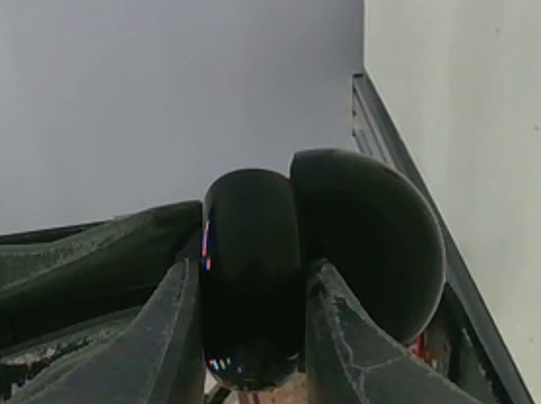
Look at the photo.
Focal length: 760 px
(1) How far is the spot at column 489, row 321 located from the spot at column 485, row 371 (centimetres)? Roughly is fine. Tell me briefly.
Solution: Roughly 3 cm.
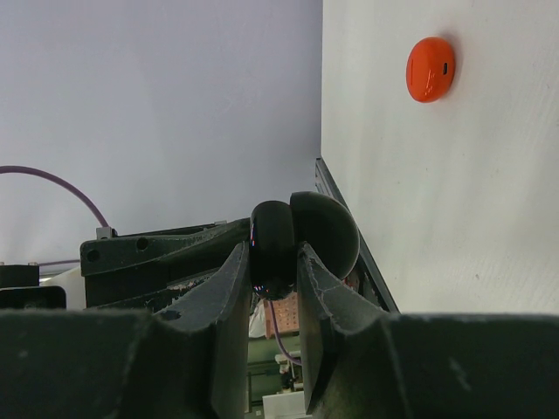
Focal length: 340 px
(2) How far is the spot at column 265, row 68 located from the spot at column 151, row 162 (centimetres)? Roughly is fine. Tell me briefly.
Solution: Roughly 35 cm.
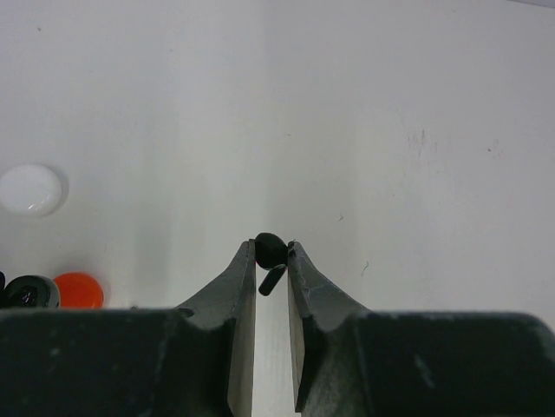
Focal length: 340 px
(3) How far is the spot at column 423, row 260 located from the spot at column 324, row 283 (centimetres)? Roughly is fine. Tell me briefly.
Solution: Roughly 32 cm.
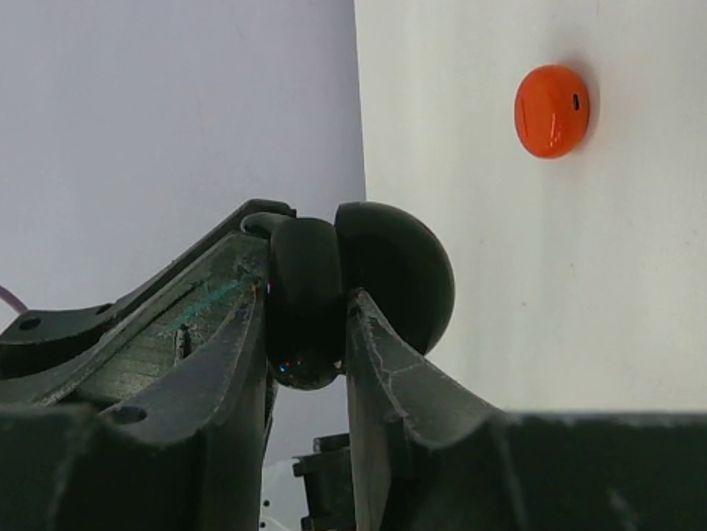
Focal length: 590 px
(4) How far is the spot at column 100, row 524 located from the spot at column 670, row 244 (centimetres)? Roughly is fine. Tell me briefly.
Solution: Roughly 27 cm.
